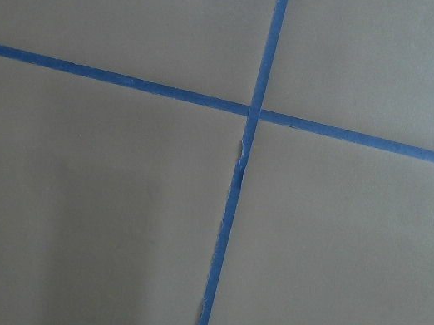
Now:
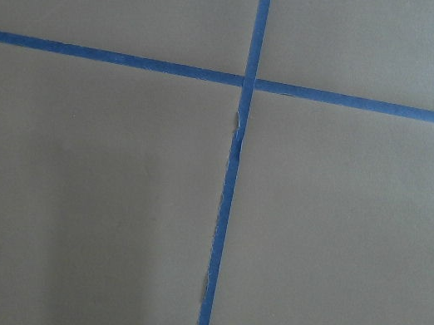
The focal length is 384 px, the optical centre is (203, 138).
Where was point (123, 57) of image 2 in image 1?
[132, 81]
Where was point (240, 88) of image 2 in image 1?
[246, 117]
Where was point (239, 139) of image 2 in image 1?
[241, 167]
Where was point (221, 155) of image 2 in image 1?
[223, 183]
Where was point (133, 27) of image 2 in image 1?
[144, 52]
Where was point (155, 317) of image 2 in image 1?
out of view
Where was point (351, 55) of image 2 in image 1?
[355, 91]
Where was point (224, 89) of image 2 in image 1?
[230, 117]
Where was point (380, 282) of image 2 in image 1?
[373, 317]
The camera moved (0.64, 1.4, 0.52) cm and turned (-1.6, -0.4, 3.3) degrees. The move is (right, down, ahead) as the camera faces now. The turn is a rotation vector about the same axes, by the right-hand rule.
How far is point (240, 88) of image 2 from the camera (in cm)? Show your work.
Same point in image 1: (246, 117)
Lens distortion: small
Without the rotation = (246, 117) rotated by (1.6, 0.4, -3.3) degrees = (247, 104)
Parallax in y = 104 - 88 = 16 px
Pixels from centre = 104 - 138 = -34 px
Depth = (focal length * move down - pixels from centre * move ahead) / parallax = (384 * 1.4 - (-34) * 0.52) / 16 = (537.6 - (-17.68)) / 16 = 555.28 / 16 = 34.7 cm
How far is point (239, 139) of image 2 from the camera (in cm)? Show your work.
Same point in image 1: (241, 167)
Lens distortion: small
Without the rotation = (241, 167) rotated by (1.6, 0.4, -3.3) degrees = (245, 154)
Parallax in y = 154 - 139 = 15 px
Pixels from centre = 154 - 138 = 16 px
Depth = (focal length * move down - pixels from centre * move ahead) / parallax = (384 * 1.4 - 16 * 0.52) / 15 = (537.6 - 8.32) / 15 = 529.28 / 15 = 35.3 cm
